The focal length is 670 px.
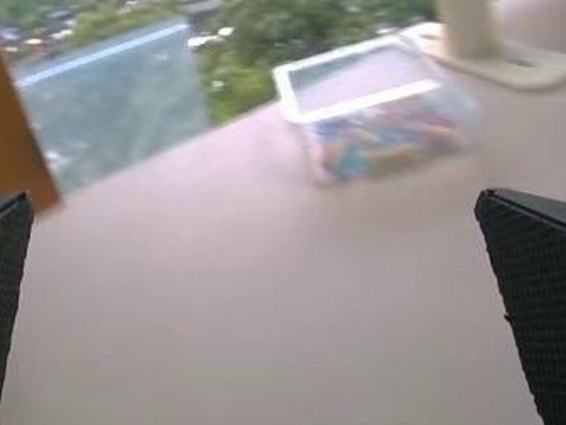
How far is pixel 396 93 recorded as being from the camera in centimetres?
40.7

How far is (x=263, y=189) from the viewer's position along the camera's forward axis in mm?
393

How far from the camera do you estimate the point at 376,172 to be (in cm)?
37.4

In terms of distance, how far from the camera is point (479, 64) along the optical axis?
1.527 feet

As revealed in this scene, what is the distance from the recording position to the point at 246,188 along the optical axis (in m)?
0.40

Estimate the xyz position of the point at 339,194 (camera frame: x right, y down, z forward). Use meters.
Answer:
(0.029, -0.010, 0.363)

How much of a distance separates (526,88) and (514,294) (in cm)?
35.1

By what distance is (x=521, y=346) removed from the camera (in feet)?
0.33

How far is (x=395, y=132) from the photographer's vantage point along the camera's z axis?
402 millimetres

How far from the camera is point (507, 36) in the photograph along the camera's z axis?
50.8cm

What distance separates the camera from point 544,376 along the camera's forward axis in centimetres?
9.3

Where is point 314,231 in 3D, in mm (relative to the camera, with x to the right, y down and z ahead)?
(15, 9, 337)

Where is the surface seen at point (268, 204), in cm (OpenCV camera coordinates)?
(-0.9, -0.5, 37.4)
